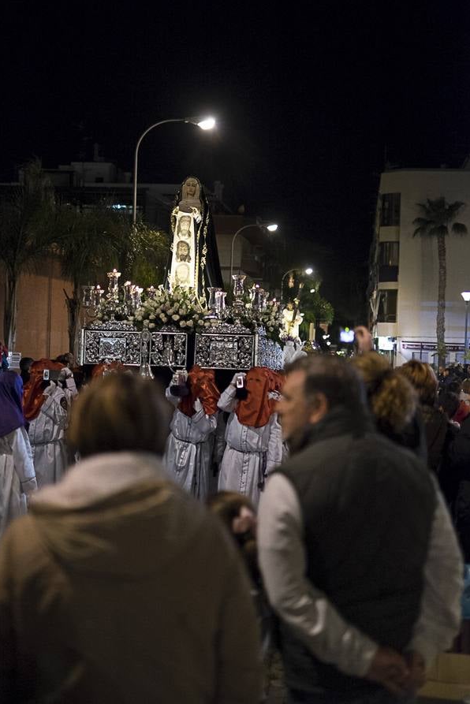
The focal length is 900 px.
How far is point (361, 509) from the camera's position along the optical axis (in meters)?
3.03

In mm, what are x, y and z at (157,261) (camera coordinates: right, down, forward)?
(-1912, -2232, 22265)

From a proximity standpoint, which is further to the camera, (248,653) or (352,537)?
(352,537)

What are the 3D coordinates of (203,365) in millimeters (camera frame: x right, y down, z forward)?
(-486, 204, 13765)

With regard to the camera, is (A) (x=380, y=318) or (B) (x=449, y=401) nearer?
(B) (x=449, y=401)

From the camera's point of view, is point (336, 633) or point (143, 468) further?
point (336, 633)

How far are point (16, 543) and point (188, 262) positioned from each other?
13.5 metres

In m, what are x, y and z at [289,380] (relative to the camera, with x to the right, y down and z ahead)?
(0.20, 0.11, 3.40)

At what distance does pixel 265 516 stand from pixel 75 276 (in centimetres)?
2111

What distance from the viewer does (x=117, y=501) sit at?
2.27 m

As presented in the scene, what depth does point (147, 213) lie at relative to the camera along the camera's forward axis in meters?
50.2

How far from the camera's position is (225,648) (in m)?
2.39

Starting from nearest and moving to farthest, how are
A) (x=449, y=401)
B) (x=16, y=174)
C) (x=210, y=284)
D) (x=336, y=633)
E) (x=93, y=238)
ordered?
(x=336, y=633) → (x=449, y=401) → (x=210, y=284) → (x=93, y=238) → (x=16, y=174)

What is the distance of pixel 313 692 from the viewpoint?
3097 mm

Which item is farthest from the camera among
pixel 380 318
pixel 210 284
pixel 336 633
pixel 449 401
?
pixel 380 318

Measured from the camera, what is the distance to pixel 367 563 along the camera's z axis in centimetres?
303

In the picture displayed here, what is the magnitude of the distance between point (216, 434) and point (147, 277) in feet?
27.1

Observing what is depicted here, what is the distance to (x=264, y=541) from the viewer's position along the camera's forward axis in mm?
2974

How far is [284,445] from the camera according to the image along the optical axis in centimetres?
1070

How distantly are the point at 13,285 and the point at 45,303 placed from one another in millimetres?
8526

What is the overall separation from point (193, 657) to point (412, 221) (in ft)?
195

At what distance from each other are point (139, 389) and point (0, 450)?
6.37 m

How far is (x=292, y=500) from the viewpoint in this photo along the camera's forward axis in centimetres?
299
